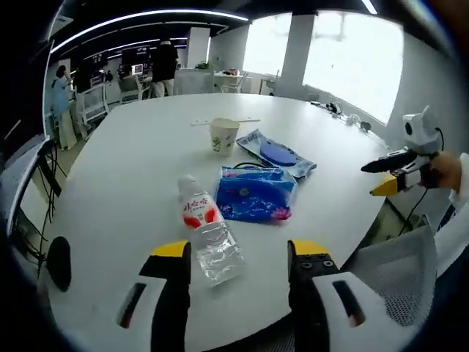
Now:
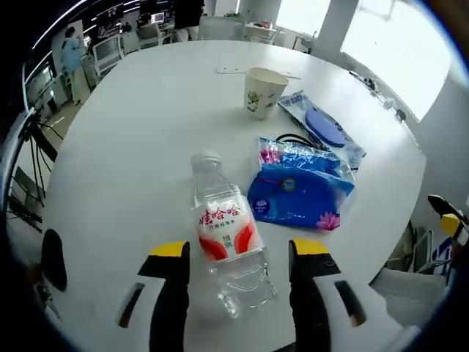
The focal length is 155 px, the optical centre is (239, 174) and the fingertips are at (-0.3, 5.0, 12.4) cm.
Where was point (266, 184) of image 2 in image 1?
[227, 193]
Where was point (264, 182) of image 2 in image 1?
[225, 192]
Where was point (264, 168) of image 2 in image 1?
[222, 180]
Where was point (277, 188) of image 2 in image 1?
[236, 195]
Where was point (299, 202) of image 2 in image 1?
[254, 203]
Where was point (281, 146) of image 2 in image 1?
[237, 169]
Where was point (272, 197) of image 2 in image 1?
[233, 202]
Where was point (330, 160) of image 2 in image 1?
[276, 173]
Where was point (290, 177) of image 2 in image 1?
[243, 186]
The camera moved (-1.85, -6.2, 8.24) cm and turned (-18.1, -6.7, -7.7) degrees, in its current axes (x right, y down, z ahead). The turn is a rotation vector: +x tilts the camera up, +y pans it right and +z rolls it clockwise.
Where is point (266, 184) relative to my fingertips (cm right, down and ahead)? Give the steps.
Match in image 1: (227, 193)
Lens distortion: small
Corrected for the turn = (227, 193) rotated by (18.1, 6.7, 7.7) degrees = (246, 143)
Shift in y = 143 - 184 = -41 px
Pixels from centre = 143 - 174 = -31 px
Depth = (focal length × move down - pixels from centre × move ahead) / shift = (155 × (-6.2) - (-31) × 8.24) / (-41) = (-961 - (-255.44)) / (-41) = -705.56 / (-41) = 17.2 cm
Right of the camera = (x - centre x) × depth / focal length = (266 - 239) × 17.2 / 155 = 3.0 cm
Down from the camera = (y - centre y) × depth / focal length = (184 - 174) × 17.2 / 155 = 1.1 cm
Offset = (right, down, depth) - fingertips = (3.0, 1.1, 17.2) - (-0.3, 5.0, 12.4) = (3.3, -3.9, 4.8) cm
Would closing now pinch that exact spot? no
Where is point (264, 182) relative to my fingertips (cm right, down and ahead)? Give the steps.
Match in image 1: (225, 192)
Lens distortion: small
Corrected for the turn = (225, 192) rotated by (18.1, 6.7, 7.7) degrees = (244, 142)
Shift in y = 142 - 182 = -40 px
Pixels from centre = 142 - 174 = -32 px
Depth = (focal length × move down - pixels from centre × move ahead) / shift = (155 × (-6.2) - (-32) × 8.24) / (-40) = (-961 - (-263.68)) / (-40) = -697.32 / (-40) = 17.4 cm
Right of the camera = (x - centre x) × depth / focal length = (264 - 239) × 17.4 / 155 = 2.8 cm
Down from the camera = (y - centre y) × depth / focal length = (182 - 174) × 17.4 / 155 = 0.9 cm
Offset = (right, down, depth) - fingertips = (2.8, 0.9, 17.4) - (-0.3, 5.0, 12.4) = (3.1, -4.1, 5.0) cm
Would closing now pinch that exact spot? no
